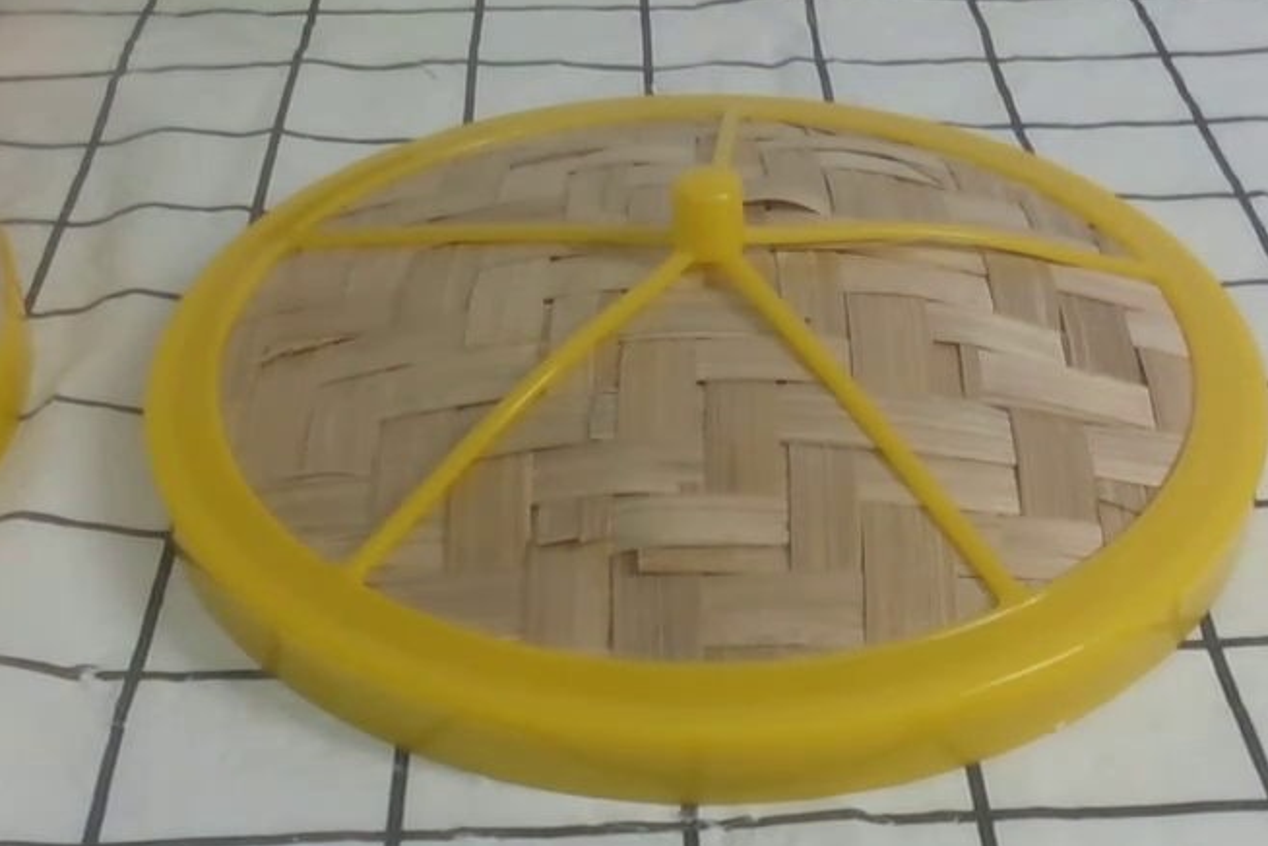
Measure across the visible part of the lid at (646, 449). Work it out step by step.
Real size: about 21.2 cm
Endpoints: (150, 449), (1265, 449)
Size in the image = 1265 - 150 = 1115 px
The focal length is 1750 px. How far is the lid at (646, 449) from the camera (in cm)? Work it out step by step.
Distance = focal length * real size / size in the image = 1750 * 21.2 / 1115 = 33.3 cm
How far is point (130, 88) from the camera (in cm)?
49.1
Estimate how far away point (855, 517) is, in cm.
30.8
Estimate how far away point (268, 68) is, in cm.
49.8
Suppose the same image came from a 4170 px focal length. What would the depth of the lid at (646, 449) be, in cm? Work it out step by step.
Distance = focal length * real size / size in the image = 4170 * 21.2 / 1115 = 79.3 cm
